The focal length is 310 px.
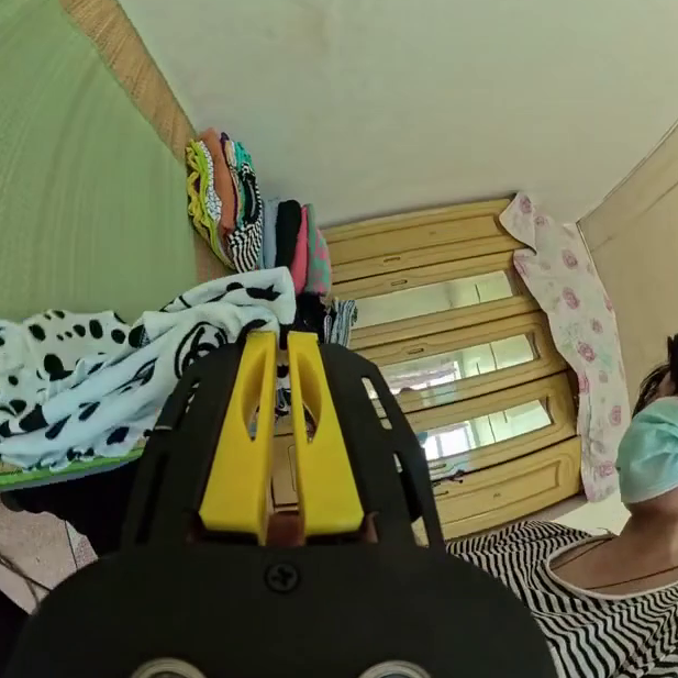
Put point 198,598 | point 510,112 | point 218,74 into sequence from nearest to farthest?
point 198,598 < point 218,74 < point 510,112

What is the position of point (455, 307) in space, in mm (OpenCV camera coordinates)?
(585, -159, 1509)

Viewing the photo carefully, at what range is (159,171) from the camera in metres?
0.559

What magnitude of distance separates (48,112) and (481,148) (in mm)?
1513

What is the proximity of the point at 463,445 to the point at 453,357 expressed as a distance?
427 mm

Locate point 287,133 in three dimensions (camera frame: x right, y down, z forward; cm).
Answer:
(-15.2, -71.4, 93.1)

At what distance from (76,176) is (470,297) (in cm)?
160.2

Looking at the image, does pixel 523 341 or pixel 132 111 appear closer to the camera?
pixel 132 111

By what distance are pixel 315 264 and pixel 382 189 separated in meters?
0.561

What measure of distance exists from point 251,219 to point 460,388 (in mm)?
1208

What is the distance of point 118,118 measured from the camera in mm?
403

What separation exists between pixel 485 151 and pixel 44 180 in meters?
1.563

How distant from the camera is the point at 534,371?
145.8 centimetres

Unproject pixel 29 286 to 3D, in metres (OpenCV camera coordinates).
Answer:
(-0.323, -0.060, 0.216)

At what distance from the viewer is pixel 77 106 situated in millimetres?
287

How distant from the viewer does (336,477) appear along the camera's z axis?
0.233 ft

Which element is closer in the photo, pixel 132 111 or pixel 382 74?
pixel 132 111

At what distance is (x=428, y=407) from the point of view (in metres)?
1.443

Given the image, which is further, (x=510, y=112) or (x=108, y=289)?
(x=510, y=112)

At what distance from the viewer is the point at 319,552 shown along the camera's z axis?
5.1cm

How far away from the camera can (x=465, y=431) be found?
1.426 m

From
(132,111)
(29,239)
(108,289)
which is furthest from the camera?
(132,111)

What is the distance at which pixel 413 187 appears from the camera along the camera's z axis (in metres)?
1.403
